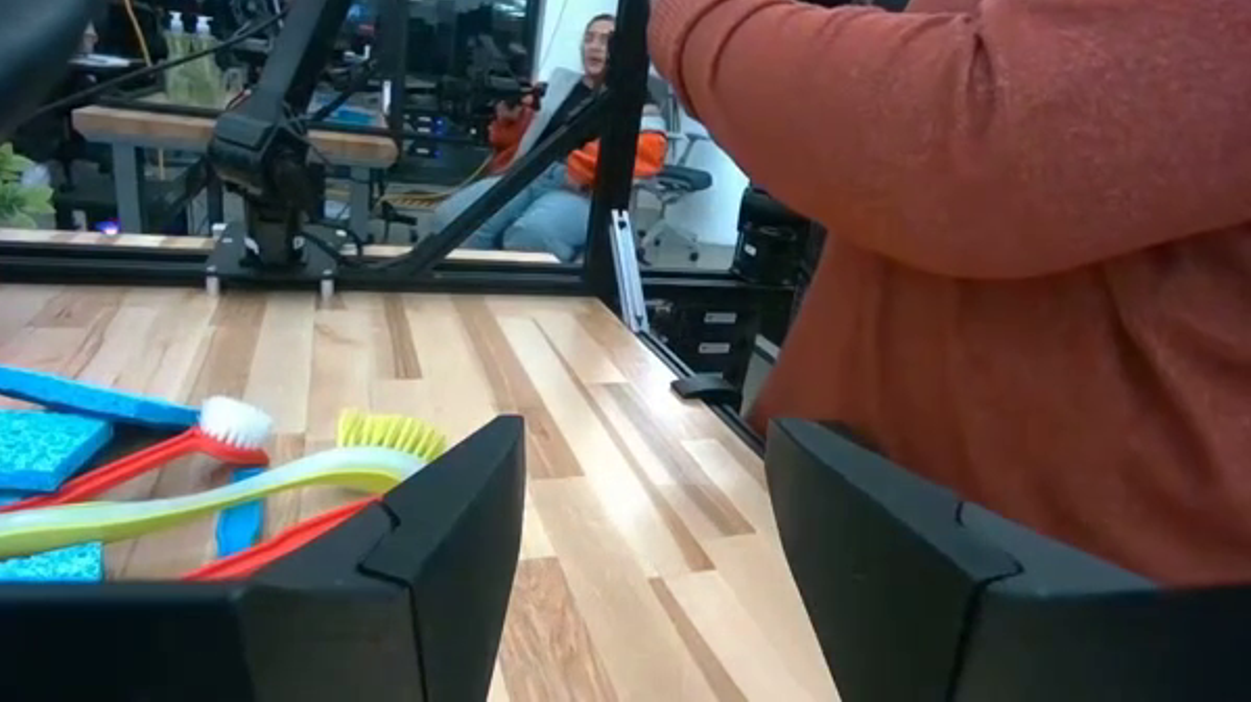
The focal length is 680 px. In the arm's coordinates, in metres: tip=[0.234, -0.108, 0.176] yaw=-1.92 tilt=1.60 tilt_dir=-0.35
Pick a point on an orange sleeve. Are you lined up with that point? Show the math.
Orange sleeve: at (963, 134)
Going straight down, the gripper lands: below the image
Gap right in the image: about 0.145 m
Gap up in the image: about 0.202 m
Image right, in the arm's axes = (cos(yaw), sin(yaw)) = (cos(-1.92), sin(-1.92)) = (-0.342, -0.940)
Image up, in the arm's axes = (-sin(yaw), cos(yaw)) = (0.940, -0.342)
Move = gap right * image right + gap up * image up = 0.145 * (-0.342, -0.940) + 0.202 * (0.940, -0.342) = (0.140, -0.205) m
New position = tip + move = (0.234, -0.108) + (0.140, -0.205) = (0.374, -0.313) m
Distance to move = sqrt(0.140^2 + (-0.205)^2) = 0.248 m
Lined up (within 0.02 m)? 0.248 >= 0.02, so no
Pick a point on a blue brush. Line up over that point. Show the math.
Blue brush: at (63, 395)
Going straight down, the gripper lands: below the image
Gap right in the image: about -0.310 m
Gap up in the image: about 0.267 m
Image right, in the arm's axes = (cos(yaw), sin(yaw)) = (cos(-1.92), sin(-1.92)) = (-0.342, -0.940)
Image up, in the arm's axes = (-sin(yaw), cos(yaw)) = (0.940, -0.342)
Move = gap right * image right + gap up * image up = -0.310 * (-0.342, -0.940) + 0.267 * (0.940, -0.342) = (0.357, 0.200) m
New position = tip + move = (0.234, -0.108) + (0.357, 0.200) = (0.591, 0.092) m
Distance to move = sqrt(0.357^2 + 0.200^2) = 0.409 m
Lined up already (within 0.02 m)? 0.409 >= 0.02, so no
